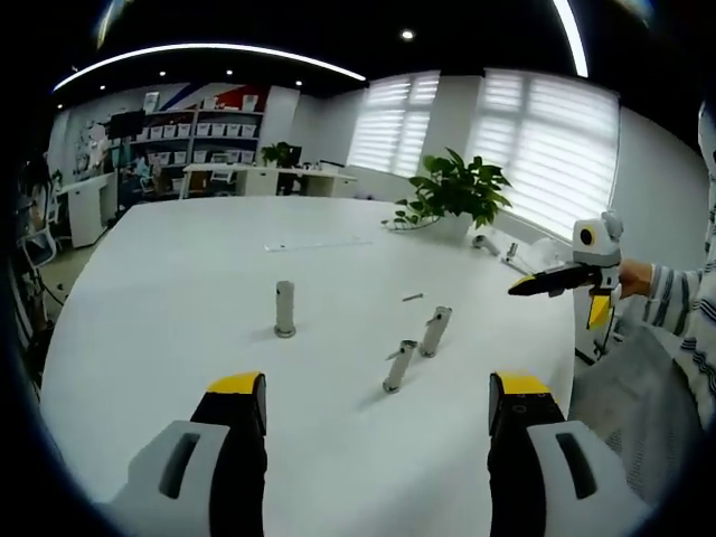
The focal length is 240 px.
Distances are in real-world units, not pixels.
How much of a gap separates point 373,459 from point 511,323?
1.236 ft

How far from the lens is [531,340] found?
362 millimetres

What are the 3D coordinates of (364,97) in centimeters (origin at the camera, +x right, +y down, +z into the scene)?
(-18.5, -328.9, 355.2)

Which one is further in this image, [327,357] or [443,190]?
[443,190]

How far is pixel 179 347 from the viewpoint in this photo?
0.184 metres

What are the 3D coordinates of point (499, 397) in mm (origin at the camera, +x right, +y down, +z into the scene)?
(55, 54, 83)

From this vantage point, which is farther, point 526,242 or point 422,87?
point 422,87

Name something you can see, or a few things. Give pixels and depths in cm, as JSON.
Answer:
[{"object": "pins", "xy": [286, 309], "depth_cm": 24.3}]

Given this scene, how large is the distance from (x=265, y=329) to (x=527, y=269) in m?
0.963

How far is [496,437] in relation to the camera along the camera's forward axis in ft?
0.236

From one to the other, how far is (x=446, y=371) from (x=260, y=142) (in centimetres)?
531.5

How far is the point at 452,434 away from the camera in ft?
0.592

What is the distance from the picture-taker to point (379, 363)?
0.839 feet

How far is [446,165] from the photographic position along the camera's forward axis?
81.2 cm

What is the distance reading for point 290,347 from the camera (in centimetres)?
24.3

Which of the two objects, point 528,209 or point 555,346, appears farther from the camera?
point 528,209

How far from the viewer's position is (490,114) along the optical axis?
204.5cm

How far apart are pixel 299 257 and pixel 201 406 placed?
1.342 feet
